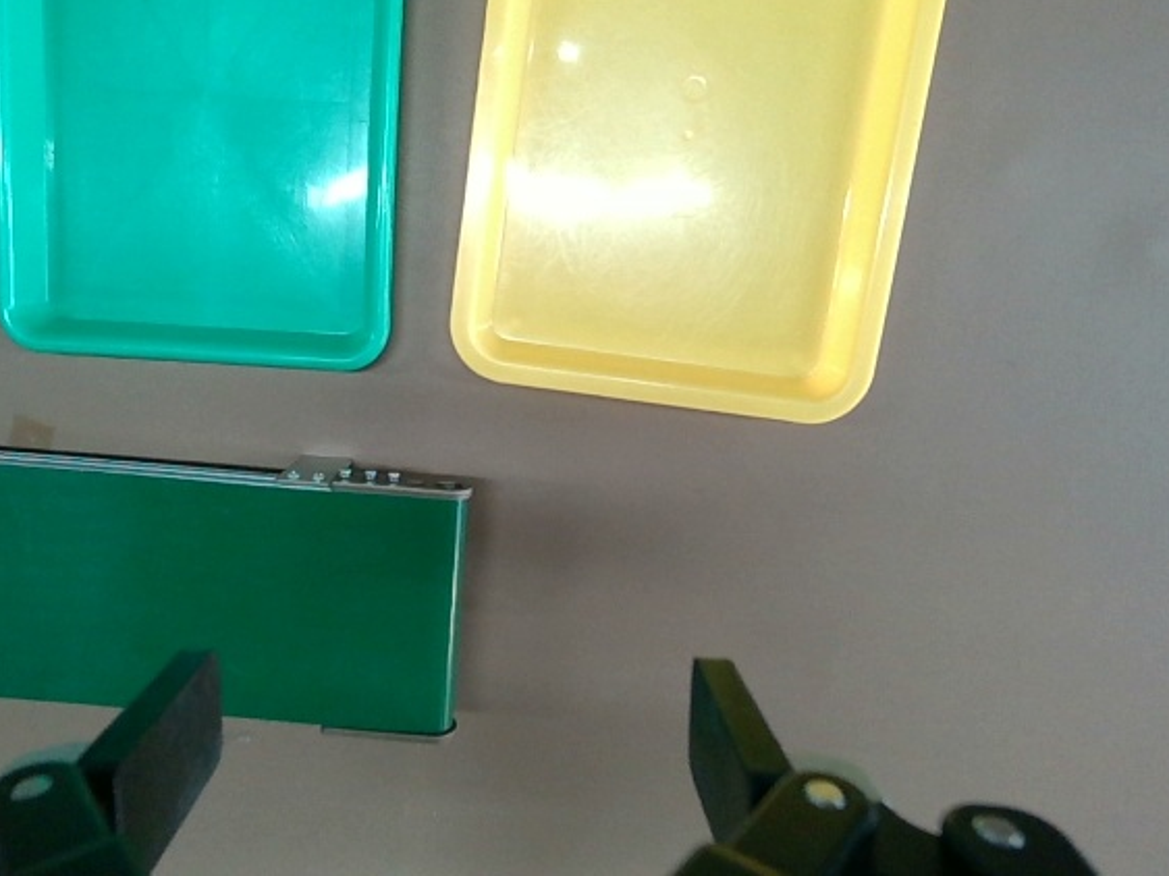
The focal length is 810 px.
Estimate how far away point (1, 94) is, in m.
0.49
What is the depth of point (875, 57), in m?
0.49
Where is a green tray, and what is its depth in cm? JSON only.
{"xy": [200, 111], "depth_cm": 51.2}
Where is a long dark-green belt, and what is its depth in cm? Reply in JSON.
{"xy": [138, 586], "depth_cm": 48.4}
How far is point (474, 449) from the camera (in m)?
0.54
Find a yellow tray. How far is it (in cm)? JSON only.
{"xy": [696, 127], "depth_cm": 50.4}
